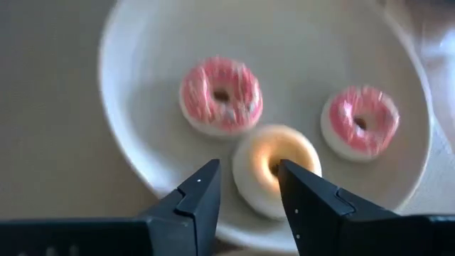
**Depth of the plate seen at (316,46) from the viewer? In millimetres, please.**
180 millimetres

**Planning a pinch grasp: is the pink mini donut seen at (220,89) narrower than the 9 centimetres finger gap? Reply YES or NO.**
YES

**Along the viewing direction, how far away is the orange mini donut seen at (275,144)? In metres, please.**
0.129 metres

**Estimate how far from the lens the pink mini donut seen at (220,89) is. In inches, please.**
5.4 inches

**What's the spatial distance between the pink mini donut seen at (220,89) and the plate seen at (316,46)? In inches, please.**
3.7 inches

